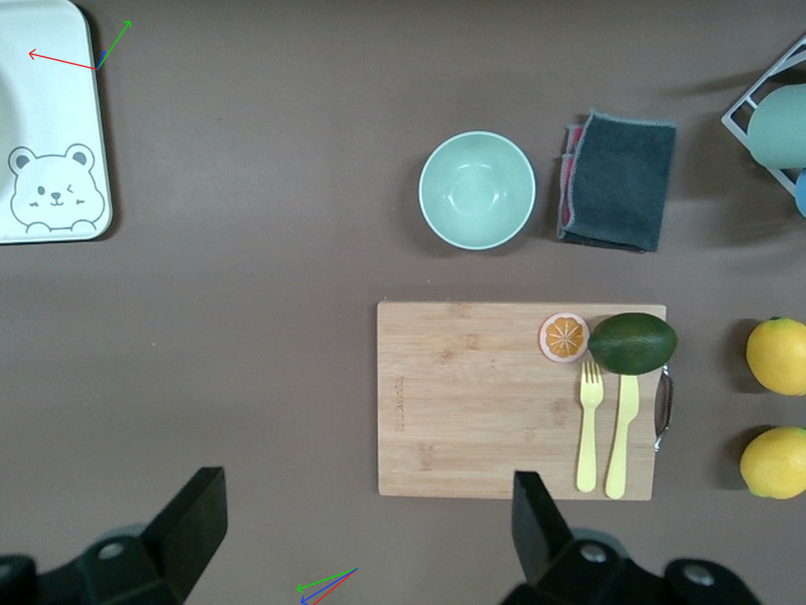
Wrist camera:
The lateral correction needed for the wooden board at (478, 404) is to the right.
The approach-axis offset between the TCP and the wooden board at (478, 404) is 0.399 m.
